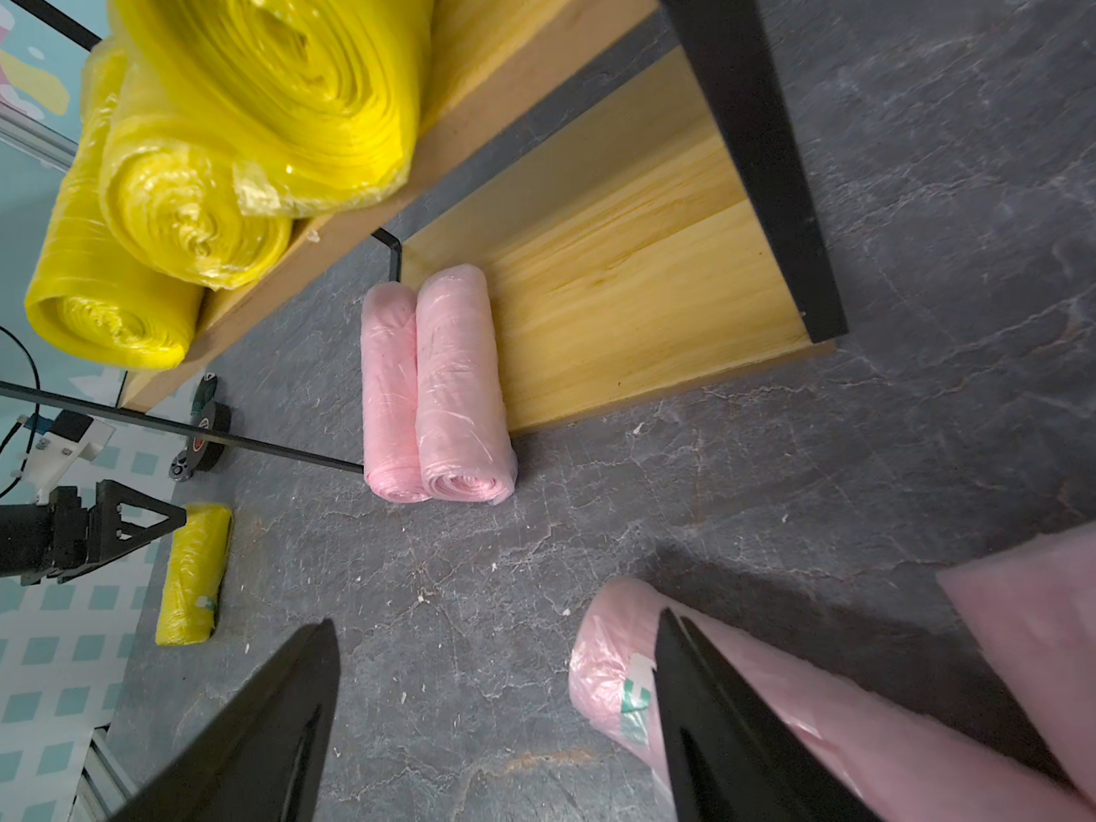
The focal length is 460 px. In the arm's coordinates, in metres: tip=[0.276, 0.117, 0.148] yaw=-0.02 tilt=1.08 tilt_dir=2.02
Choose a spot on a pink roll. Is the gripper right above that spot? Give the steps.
Pink roll: pixel (469, 464)
Where the gripper would land: (708, 647)
Error right in the image ~ -0.088 m
Error up in the image ~ 0.077 m
Image right, in the arm's axes = (cos(yaw), sin(yaw)) = (cos(-0.02), sin(-0.02)) = (1.000, -0.020)
Image up, in the arm's axes = (-sin(yaw), cos(yaw)) = (0.020, 1.000)
Move = error right * image right + error up * image up = -0.088 * (1.000, -0.020) + 0.077 * (0.020, 1.000) = (-0.086, 0.079) m
Goal = tip + move = (0.276, 0.117) + (-0.086, 0.079) = (0.190, 0.196) m
Length of the move = sqrt((-0.086)**2 + 0.079**2) = 0.117 m
Lined up (within 0.02 m)? 0.117 >= 0.02, so no
